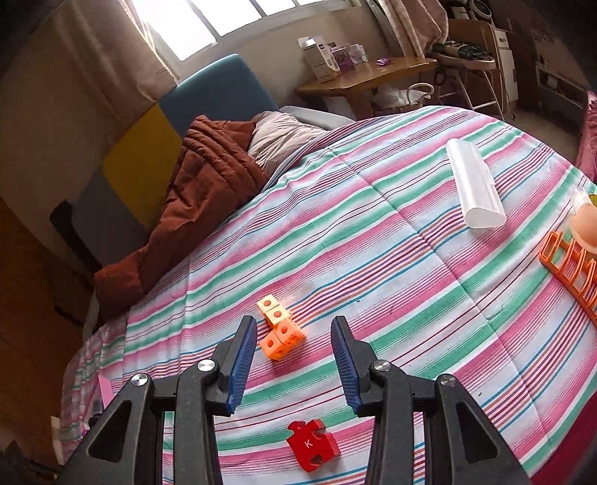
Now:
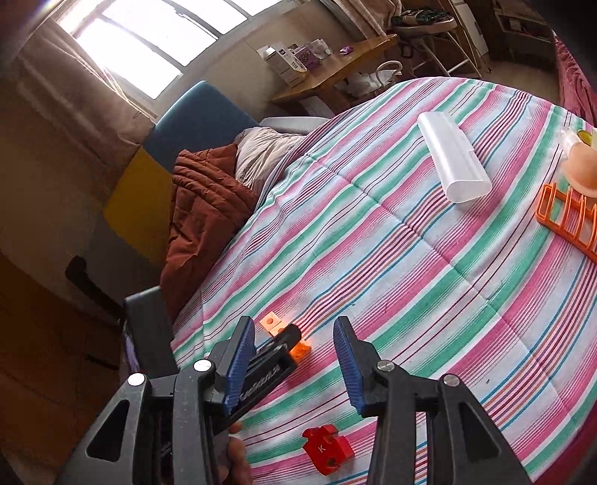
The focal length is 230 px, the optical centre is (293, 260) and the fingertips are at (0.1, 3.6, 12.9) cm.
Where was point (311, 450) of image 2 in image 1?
[296, 443]
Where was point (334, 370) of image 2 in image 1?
[329, 364]
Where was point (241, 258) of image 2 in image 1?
[241, 234]
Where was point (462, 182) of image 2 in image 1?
[481, 210]
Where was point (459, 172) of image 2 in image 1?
[479, 200]
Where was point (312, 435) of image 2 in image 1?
[299, 429]
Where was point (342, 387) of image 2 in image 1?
[336, 382]
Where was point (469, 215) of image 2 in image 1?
[480, 241]
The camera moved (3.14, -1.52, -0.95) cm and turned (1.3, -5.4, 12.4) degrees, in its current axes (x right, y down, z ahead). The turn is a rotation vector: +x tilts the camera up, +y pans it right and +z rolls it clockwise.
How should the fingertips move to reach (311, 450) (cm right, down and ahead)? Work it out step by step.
Match in image 1: (296, 443)
Lens distortion: too large to triangulate
Depth ~ 14.4 cm
Right of the camera ~ 1.5 cm
Down from the camera ~ 16.0 cm
From the fingertips = (right, down, depth) - fingertips = (1.5, 16.0, 14.4) - (0.1, 3.6, 12.9) = (1.4, 12.4, 1.5) cm
Would the fingertips close on that exact spot? no
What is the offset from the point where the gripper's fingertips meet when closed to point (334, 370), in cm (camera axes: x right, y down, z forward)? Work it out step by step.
Match in image 1: (329, 364)
Lens distortion: small
With the camera's turn undone = (329, 364) rotated by (-1.3, 5.4, -12.4) degrees = (375, 360)
Shift in x = 375 - 334 = 41 px
Pixels from centre = 375 - 293 = 82 px
Depth = (focal length * move right - pixels from centre * move ahead) / shift = (230 * 3.14 - 82 * (-0.95)) / 41 = (722.2 - (-77.9)) / 41 = 800.1 / 41 = 19.5 cm
Right of the camera ~ 3.9 cm
Down from the camera ~ 10.3 cm
From the fingertips = (right, down, depth) - fingertips = (3.9, 10.3, 19.5) - (0.1, 3.6, 12.9) = (3.8, 6.7, 6.6) cm
Would the fingertips close on that exact spot? no
